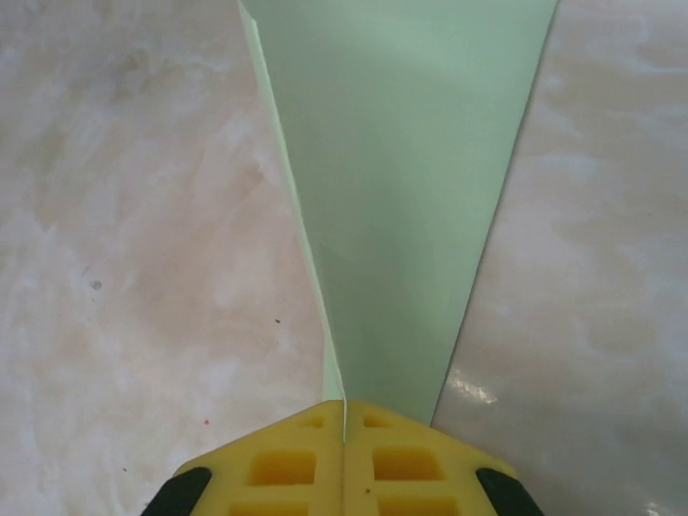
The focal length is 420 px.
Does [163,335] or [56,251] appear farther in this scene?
[56,251]

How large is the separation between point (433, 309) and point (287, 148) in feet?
0.244

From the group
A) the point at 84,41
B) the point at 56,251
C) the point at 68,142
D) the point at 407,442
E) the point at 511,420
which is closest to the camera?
the point at 407,442

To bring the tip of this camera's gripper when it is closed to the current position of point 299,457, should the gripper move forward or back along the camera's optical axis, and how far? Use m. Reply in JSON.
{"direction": "back", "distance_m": 0.023}

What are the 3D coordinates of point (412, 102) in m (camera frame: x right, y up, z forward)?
(0.021, 0.049, 0.129)

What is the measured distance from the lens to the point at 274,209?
0.445 feet

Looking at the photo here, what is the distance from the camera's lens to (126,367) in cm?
13.7

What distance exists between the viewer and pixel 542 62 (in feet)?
0.389

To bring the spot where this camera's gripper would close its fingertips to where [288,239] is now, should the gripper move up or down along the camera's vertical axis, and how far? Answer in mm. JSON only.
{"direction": "up", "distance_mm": 43}

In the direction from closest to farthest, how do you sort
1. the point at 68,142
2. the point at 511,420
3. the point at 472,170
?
the point at 511,420
the point at 472,170
the point at 68,142

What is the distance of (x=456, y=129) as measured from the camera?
120 millimetres

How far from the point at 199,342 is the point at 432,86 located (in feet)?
0.345

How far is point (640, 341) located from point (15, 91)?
300 mm

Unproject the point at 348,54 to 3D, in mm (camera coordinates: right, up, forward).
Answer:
(2, 72, 145)

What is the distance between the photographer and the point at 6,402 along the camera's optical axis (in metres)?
0.152

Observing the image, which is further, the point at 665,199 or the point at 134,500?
the point at 134,500

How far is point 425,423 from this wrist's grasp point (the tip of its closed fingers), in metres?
0.019

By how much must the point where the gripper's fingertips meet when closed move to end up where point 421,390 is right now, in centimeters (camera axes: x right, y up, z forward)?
(1.8, 0.5, 0.7)

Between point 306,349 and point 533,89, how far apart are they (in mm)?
96

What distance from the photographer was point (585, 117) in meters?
0.109

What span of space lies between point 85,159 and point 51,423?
0.109m

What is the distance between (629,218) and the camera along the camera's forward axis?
9.7 centimetres

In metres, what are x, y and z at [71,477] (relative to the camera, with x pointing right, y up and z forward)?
(-0.085, -0.067, 0.130)

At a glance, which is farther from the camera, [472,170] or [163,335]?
[163,335]

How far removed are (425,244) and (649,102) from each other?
0.215 ft

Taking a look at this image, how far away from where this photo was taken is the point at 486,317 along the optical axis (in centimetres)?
10.1

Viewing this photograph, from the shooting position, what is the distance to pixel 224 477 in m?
0.061
